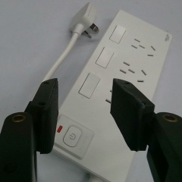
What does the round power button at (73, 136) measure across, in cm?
About 1.3 cm.
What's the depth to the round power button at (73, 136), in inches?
6.0 in, roughly.
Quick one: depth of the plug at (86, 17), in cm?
It's 20.6 cm away.
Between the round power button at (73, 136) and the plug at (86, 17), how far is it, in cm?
Around 14.6 cm.
